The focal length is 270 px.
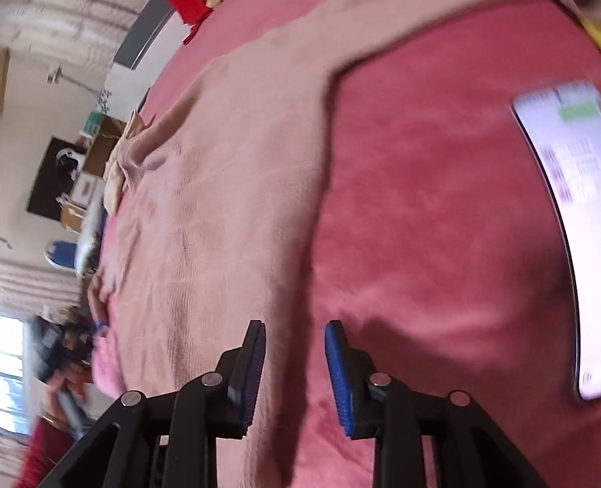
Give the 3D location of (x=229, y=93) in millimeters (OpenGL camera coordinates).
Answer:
(-88, 192, -297)

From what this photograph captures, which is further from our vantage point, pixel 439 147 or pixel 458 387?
pixel 439 147

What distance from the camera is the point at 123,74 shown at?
1387mm

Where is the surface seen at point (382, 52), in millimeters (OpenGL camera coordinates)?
(62, 143, -157)

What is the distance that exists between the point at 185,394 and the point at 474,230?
130mm

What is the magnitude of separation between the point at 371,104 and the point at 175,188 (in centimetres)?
25.9

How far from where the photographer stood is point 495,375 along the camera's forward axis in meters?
0.080

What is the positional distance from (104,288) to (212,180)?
1.717ft

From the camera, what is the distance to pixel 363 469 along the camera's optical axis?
9.8 cm

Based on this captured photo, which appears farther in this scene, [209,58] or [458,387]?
[209,58]

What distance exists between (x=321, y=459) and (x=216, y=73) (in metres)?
0.476

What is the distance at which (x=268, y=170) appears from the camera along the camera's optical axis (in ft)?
0.647

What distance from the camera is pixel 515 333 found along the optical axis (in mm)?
81

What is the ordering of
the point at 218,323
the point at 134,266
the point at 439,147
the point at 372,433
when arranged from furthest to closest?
the point at 134,266 → the point at 218,323 → the point at 439,147 → the point at 372,433

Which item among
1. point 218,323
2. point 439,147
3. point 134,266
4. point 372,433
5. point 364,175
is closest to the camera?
point 372,433

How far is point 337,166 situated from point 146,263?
29.6 centimetres

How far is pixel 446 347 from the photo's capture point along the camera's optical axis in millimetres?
98

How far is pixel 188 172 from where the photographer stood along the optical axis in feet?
0.985

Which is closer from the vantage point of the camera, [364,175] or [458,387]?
[458,387]

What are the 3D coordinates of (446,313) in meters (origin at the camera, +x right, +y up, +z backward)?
(0.063, -0.030, -0.103)

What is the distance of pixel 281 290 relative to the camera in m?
0.160

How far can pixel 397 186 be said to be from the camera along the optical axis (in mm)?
134

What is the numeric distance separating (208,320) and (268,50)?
30.6 cm
